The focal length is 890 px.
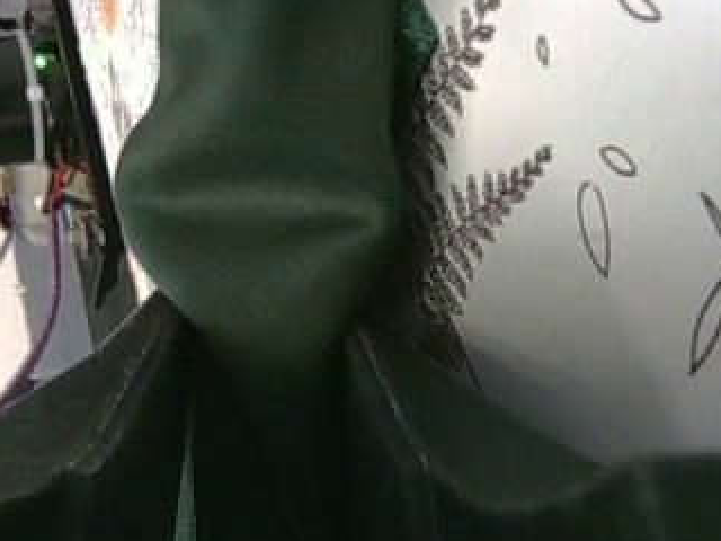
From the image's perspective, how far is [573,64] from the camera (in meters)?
0.095

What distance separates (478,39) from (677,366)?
0.045 meters

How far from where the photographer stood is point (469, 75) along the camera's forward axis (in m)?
0.112

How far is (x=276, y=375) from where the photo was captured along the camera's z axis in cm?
11.8

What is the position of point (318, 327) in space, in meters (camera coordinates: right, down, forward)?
(-0.006, 0.007, 0.117)

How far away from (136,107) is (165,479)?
19.4 cm

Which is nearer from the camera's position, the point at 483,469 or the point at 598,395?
the point at 483,469

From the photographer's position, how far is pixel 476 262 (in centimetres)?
11.8

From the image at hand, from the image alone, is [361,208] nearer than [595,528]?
No

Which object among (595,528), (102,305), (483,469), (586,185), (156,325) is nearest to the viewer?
(595,528)

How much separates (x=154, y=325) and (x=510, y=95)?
54 mm

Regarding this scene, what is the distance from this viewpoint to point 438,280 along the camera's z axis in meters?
0.127

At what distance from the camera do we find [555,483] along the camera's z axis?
0.239 feet

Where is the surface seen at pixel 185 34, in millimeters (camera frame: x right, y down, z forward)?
(-24, -32, 116)

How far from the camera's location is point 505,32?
104mm

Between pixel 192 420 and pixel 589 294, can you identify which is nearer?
pixel 589 294

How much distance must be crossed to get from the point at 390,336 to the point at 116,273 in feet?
0.901

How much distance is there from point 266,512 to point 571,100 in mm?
72

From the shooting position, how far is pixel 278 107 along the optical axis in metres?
0.108

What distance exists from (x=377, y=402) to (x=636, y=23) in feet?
0.151

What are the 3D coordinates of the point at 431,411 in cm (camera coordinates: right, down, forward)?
(0.7, 1.4, 9.1)

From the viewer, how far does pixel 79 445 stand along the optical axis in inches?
3.10

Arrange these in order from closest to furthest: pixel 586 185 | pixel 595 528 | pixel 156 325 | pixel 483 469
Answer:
pixel 595 528 < pixel 483 469 < pixel 586 185 < pixel 156 325
